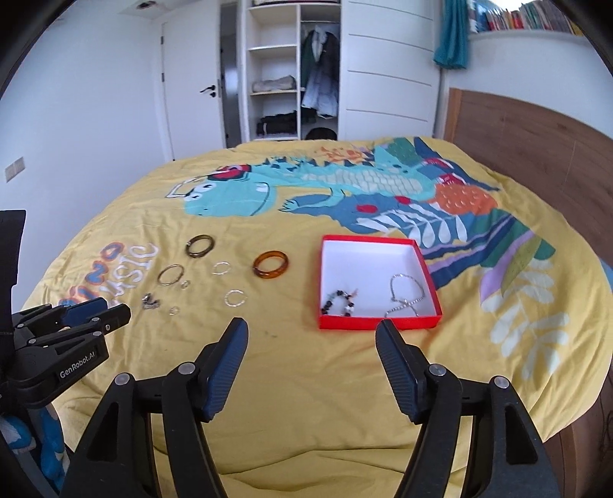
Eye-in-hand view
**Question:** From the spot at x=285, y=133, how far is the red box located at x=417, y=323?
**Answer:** The Euclidean distance from the spot at x=285, y=133 to the red box located at x=417, y=323 measures 67.2 inches.

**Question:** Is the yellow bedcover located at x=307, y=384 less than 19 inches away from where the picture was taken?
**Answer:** Yep.

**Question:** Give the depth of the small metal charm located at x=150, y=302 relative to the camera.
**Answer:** Looking through the camera, the small metal charm located at x=150, y=302 is about 15.5 inches away.

